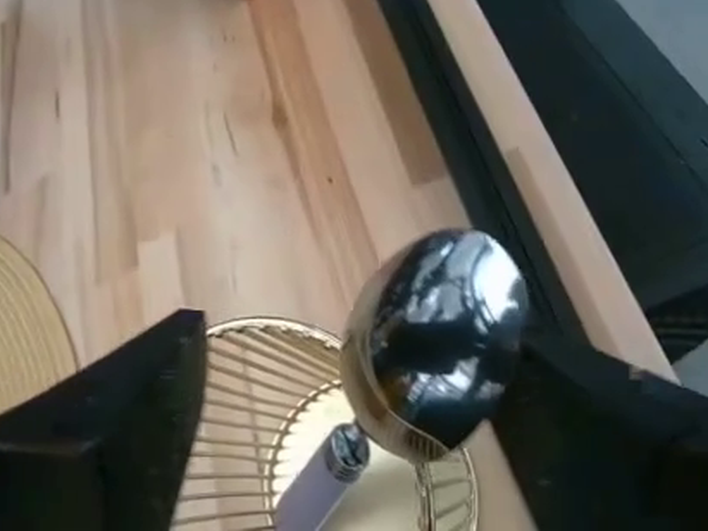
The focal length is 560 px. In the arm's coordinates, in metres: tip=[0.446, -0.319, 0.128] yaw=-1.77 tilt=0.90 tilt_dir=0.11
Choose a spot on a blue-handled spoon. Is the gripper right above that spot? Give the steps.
Blue-handled spoon: pixel (436, 331)
Going straight down, the gripper lands at: (436, 416)
Error right in the picture ~ 0.018 m
Error up in the picture ~ -0.010 m (as if seen from straight overhead; perspective puts the point's pixel above the landing spot)
Picture right, in the arm's axes = (cos(yaw), sin(yaw)) = (cos(-1.77), sin(-1.77)) = (-0.198, -0.980)
Picture up, in the arm's axes = (-sin(yaw), cos(yaw)) = (0.980, -0.198)
Move = error right * picture right + error up * picture up = 0.018 * (-0.198, -0.980) + (-0.010) * (0.980, -0.198) = (-0.013, -0.016) m
New position = tip + move = (0.446, -0.319) + (-0.013, -0.016) = (0.433, -0.335) m
Length of the move = sqrt((-0.013)**2 + (-0.016)**2) = 0.021 m
Lined up (within 0.02 m)? 0.021 >= 0.02, so no
